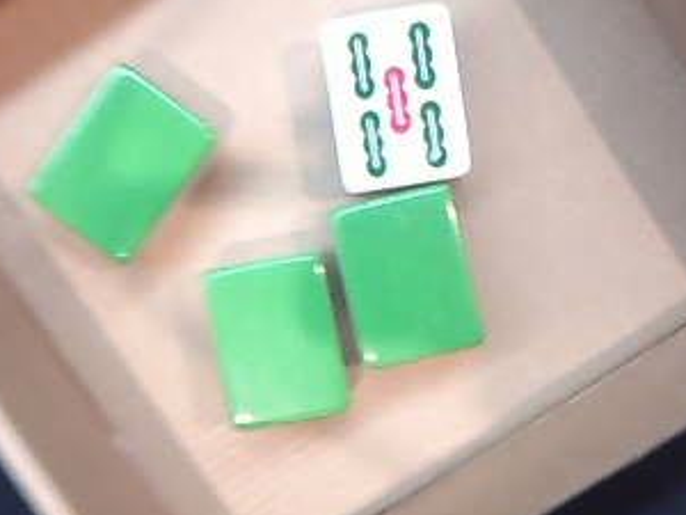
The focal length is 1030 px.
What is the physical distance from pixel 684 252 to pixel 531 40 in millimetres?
72

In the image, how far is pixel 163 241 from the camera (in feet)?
0.964

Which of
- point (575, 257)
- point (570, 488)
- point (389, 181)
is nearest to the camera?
point (570, 488)

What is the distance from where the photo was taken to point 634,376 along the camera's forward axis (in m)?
0.282

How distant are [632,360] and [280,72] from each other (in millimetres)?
127

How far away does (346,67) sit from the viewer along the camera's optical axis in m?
0.267

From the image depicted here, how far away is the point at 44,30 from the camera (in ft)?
0.950

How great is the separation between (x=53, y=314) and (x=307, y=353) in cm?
7.8

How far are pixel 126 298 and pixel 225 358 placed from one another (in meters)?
0.041

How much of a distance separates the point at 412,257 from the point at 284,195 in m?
0.045

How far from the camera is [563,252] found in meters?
0.293

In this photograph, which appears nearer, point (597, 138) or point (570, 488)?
point (570, 488)

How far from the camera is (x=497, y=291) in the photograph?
29.4cm

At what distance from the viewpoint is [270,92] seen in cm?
29.1

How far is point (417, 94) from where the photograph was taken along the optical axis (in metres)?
0.268

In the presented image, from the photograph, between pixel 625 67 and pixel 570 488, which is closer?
pixel 570 488

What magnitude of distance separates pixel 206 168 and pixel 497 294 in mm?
89

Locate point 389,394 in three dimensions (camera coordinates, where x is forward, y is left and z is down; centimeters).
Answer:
(29.6, -1.3, 3.9)

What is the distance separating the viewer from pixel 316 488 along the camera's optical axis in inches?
11.73

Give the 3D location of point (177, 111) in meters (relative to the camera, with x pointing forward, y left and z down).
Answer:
(0.269, 0.043, -0.038)

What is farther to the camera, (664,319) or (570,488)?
(664,319)

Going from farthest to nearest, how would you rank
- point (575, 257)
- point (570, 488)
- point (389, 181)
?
point (575, 257), point (389, 181), point (570, 488)

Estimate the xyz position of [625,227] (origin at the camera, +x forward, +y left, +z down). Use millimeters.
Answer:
(292, -78, -8)
